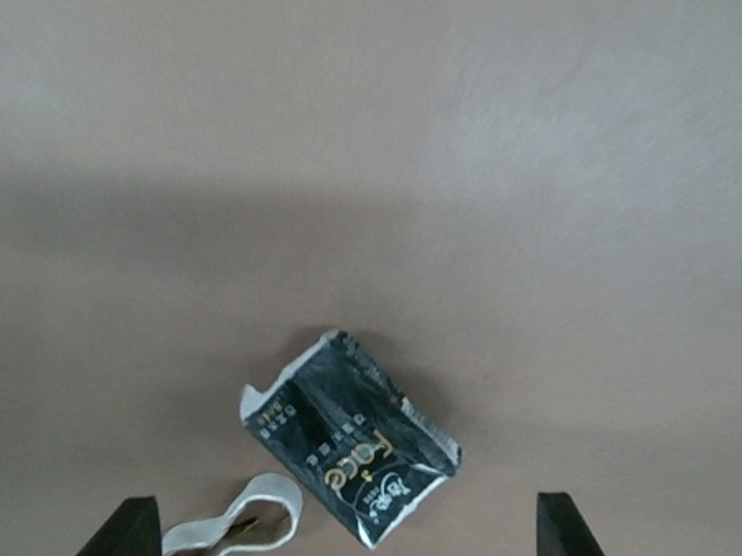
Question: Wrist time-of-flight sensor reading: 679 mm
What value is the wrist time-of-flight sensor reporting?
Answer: 679 mm

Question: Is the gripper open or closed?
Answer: Open

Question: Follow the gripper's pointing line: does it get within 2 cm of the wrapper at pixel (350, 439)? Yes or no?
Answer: yes

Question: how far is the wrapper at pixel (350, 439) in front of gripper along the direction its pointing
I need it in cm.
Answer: 6.8 cm

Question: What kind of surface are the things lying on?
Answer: A plain, smooth, brownish-grey surface

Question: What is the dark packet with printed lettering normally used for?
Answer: Holding a small packaged product

